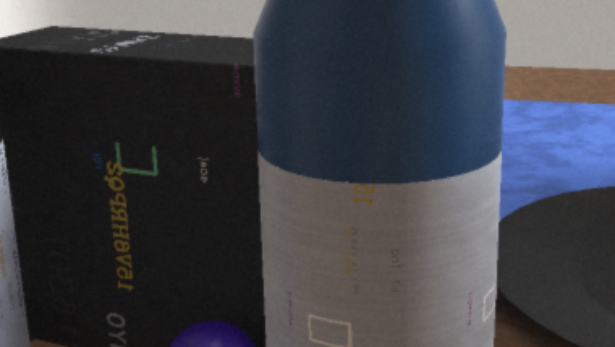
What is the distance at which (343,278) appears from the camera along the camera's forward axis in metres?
0.24

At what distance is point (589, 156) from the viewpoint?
72.1cm

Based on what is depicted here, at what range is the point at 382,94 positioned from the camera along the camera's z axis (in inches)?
8.70

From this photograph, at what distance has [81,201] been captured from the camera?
1.361 ft

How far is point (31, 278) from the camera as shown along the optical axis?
444mm

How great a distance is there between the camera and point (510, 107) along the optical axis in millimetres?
881

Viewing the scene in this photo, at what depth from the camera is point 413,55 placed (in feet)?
0.71

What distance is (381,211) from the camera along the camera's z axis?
0.23 metres

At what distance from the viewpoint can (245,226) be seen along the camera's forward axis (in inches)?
14.98

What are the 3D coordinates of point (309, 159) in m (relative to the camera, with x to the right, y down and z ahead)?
(0.001, -0.004, 0.234)
